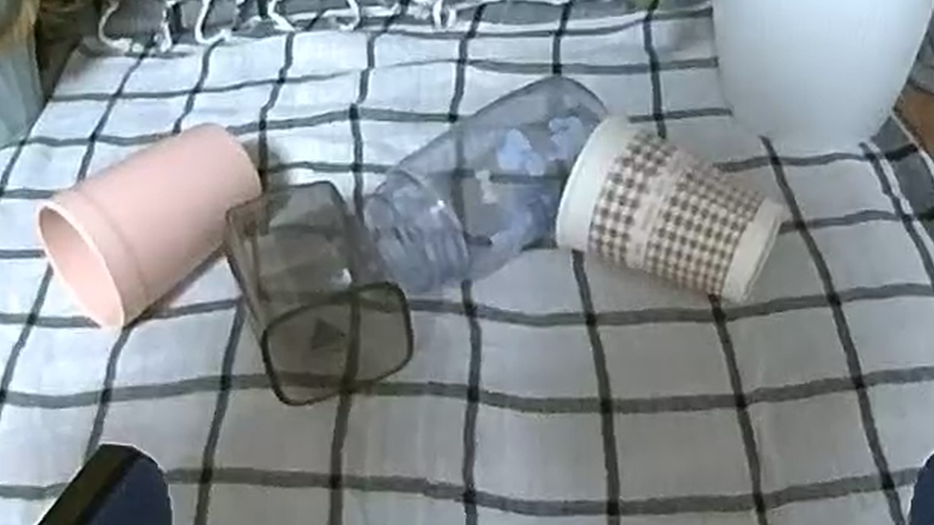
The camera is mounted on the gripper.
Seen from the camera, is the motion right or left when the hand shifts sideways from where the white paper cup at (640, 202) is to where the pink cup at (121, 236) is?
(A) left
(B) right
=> A
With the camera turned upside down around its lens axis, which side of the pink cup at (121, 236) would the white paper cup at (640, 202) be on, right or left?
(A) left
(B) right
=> A
